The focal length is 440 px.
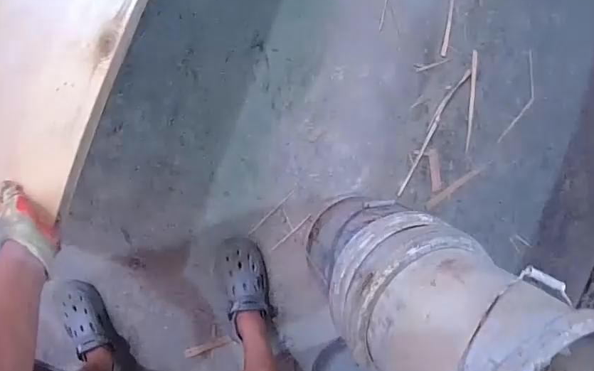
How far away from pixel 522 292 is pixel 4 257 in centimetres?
65.3

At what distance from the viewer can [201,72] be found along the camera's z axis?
99.0cm

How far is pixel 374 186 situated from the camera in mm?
1157

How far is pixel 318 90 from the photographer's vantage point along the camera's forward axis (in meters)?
1.07

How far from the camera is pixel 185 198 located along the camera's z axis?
1041mm

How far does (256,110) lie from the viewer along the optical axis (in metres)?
1.05

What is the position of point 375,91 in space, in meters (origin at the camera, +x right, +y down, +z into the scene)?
(0.210, -0.247, 1.120)

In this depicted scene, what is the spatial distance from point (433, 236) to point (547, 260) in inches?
37.08

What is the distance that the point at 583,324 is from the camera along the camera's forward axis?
40.1 centimetres

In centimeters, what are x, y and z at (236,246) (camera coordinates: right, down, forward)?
(-14.5, 14.7, 103.9)

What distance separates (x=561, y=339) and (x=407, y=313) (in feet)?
0.85

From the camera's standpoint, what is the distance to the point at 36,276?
0.45 meters

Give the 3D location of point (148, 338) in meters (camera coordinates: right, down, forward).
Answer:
(-0.392, 0.413, 1.075)

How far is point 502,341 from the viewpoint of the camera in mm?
445

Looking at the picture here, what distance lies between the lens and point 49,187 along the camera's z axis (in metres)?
0.57
